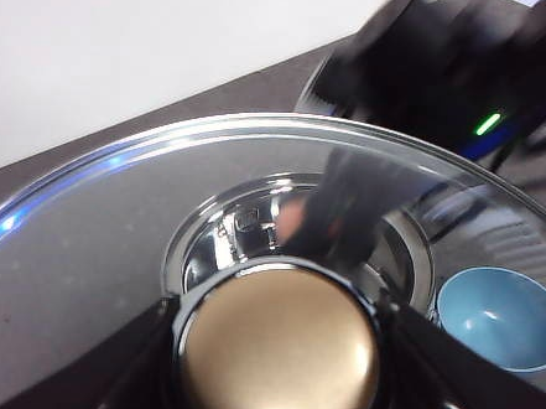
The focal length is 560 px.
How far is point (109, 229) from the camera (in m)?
0.188
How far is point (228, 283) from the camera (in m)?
0.114
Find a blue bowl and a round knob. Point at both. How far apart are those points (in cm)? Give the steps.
Blue bowl: at (500, 312), depth ≈ 57.8 cm
Round knob: at (281, 356), depth ≈ 10.5 cm
Offset across the image ≈ 24.5 cm
Depth offset = 57.8 - 10.5 = 47.3 cm
Straight-line distance = √(offset across the image² + depth offset²) = √(24.5² + 47.3²) = 53.3 cm
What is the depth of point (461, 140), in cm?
30.9
